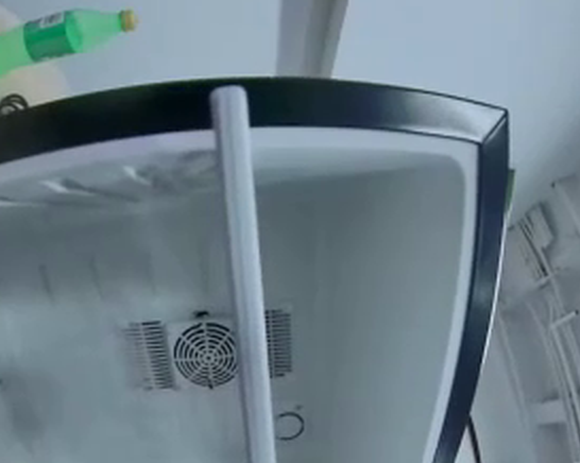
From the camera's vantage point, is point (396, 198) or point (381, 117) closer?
point (381, 117)

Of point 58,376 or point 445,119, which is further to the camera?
point 58,376

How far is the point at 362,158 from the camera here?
0.159 meters

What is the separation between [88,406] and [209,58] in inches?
44.29

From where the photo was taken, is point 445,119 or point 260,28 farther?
point 260,28

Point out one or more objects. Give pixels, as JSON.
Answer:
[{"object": "shelf", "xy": [234, 277]}]

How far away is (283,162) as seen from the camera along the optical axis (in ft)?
0.544

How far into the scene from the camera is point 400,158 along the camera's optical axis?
0.158 meters

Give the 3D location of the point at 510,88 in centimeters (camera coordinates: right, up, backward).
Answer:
(89.0, 63.4, -121.0)

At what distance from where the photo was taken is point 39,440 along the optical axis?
0.935 ft

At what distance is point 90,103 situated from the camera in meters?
0.119

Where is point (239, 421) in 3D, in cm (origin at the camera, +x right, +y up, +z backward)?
(-6.4, -23.6, -34.9)

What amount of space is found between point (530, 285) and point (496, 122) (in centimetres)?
241.9

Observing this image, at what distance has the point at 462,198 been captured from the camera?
15.7 cm

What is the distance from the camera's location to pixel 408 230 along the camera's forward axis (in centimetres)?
18.8

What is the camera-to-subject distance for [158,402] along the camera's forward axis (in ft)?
1.076

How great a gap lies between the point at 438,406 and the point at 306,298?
0.684 ft

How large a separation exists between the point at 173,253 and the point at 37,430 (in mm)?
303
